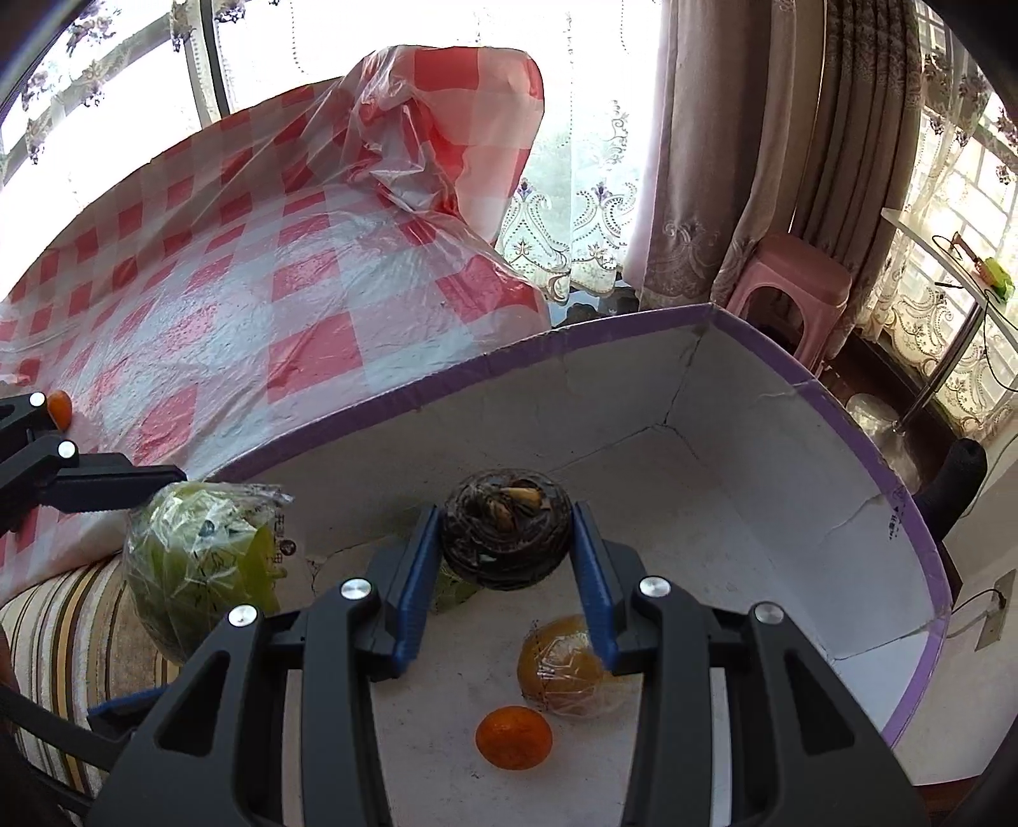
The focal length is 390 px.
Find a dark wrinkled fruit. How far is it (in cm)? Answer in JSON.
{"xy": [506, 535], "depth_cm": 10.3}
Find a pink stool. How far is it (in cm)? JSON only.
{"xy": [789, 287], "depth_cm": 73.1}
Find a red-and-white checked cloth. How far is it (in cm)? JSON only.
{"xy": [223, 306], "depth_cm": 24.8}
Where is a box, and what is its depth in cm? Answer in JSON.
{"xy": [796, 522], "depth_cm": 19.4}
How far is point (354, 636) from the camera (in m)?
0.065
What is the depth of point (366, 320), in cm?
21.2
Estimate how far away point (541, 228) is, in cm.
96.6
